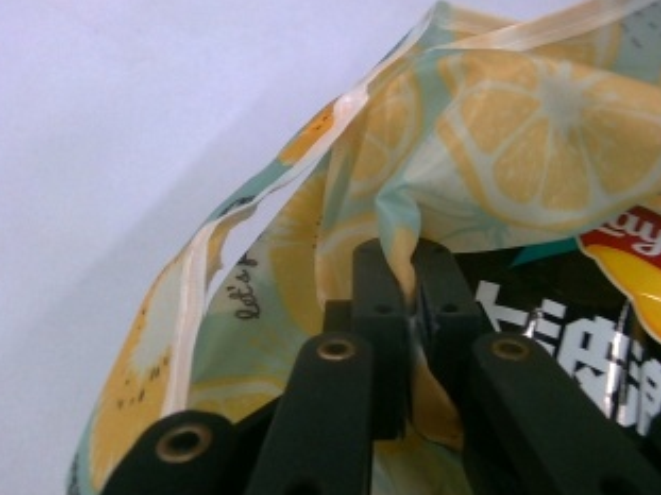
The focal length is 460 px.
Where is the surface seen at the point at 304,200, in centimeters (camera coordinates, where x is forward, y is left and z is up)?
(11.2, 0.6, 1.1)

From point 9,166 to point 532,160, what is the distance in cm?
21.5

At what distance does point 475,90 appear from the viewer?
9.4cm

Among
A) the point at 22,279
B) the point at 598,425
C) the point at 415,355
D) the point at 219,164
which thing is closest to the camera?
the point at 598,425

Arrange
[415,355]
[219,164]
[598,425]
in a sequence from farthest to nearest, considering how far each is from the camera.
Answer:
[219,164], [415,355], [598,425]

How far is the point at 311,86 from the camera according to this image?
0.849 ft

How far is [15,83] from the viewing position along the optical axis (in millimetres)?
229

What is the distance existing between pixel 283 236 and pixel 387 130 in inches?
1.37

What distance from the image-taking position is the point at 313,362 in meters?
0.067

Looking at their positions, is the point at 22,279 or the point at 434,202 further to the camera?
the point at 22,279

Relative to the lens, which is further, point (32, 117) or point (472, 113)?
point (32, 117)

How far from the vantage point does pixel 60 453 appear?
0.157m

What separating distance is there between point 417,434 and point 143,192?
0.563 feet

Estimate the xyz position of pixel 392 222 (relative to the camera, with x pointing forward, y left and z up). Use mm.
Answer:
(94, -13, 5)

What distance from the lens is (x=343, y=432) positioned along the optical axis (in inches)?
2.14

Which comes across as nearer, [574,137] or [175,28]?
[574,137]

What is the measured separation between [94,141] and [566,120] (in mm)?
204

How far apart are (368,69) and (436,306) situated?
227 millimetres

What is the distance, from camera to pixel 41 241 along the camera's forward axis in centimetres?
19.2

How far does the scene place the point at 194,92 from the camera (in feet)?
0.797

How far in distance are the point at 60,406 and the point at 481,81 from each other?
16.9cm

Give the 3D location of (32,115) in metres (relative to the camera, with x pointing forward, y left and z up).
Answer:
(0.221, 0.139, 0.062)

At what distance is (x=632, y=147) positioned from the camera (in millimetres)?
92
